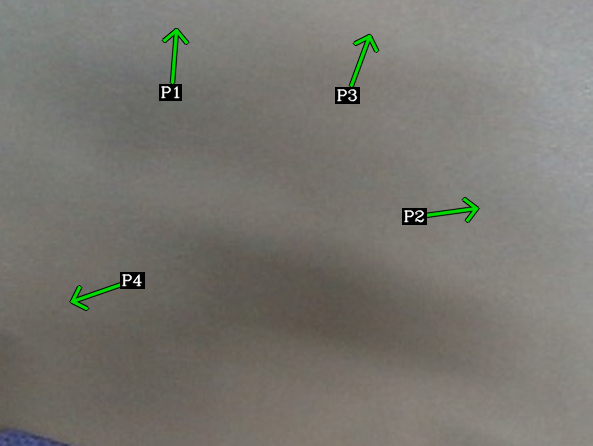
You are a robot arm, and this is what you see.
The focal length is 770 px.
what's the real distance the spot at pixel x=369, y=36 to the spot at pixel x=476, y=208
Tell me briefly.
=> About 63mm, straight-line.
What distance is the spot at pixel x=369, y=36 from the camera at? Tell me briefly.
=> 238mm.
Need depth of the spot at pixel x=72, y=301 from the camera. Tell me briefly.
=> Looks like 273mm.
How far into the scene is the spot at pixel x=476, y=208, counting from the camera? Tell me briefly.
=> Approximately 239mm.
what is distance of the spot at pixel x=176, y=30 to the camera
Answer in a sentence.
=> I'd estimate 251mm.
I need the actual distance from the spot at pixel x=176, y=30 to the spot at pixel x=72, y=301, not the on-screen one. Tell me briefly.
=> Just about 98mm.
